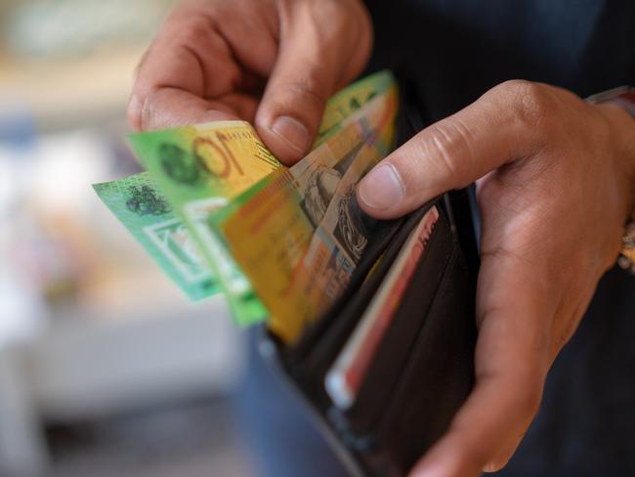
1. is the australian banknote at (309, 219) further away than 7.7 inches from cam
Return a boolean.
true
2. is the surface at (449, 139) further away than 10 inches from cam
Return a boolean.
true
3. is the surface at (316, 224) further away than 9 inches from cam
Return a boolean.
true
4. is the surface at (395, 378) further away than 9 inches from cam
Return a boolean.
true
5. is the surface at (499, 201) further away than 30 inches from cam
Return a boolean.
false
